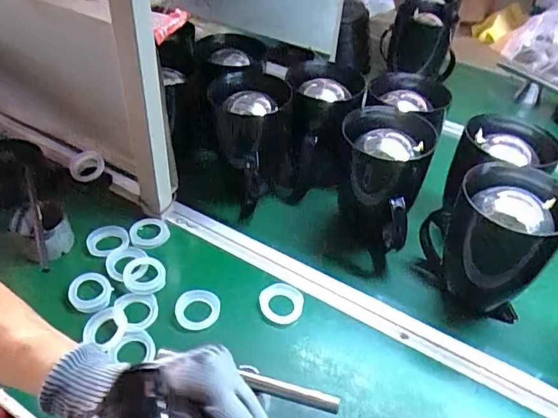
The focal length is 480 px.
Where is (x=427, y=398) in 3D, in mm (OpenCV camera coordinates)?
(176, 226, 578)

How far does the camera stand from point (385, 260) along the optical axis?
0.719 m

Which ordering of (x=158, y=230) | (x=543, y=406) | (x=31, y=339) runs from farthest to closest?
(x=158, y=230), (x=543, y=406), (x=31, y=339)

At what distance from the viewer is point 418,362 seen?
0.616m

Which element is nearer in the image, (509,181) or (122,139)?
(509,181)

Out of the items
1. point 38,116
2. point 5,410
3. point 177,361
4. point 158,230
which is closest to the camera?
point 177,361

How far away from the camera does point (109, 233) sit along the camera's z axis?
73.1 cm

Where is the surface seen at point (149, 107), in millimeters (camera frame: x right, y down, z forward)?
(-170, -133, 624)

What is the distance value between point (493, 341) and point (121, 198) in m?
0.618

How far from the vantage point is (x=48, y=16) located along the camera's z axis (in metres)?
0.744

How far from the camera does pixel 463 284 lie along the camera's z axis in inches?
26.29

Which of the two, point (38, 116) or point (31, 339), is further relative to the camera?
point (38, 116)

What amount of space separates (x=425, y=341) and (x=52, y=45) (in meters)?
0.718

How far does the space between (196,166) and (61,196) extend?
0.236 m

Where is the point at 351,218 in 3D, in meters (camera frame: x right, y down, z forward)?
(0.125, 0.016, 0.836)

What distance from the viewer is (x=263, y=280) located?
2.244ft

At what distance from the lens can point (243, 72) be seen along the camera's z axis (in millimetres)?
774

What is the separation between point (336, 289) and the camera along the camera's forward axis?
700 mm

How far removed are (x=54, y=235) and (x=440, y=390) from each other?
1.819 feet

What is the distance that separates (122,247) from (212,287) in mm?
158

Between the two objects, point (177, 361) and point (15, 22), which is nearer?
point (177, 361)

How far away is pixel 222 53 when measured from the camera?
0.892 metres

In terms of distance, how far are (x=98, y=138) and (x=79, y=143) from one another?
0.234 feet
